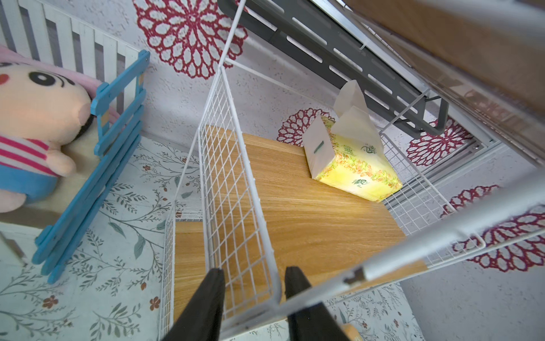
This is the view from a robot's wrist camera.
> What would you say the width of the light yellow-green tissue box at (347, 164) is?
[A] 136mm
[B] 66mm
B
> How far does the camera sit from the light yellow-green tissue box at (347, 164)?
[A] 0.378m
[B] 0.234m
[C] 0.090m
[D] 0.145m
B
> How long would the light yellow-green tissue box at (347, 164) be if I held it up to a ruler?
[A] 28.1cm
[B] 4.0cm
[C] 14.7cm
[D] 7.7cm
C
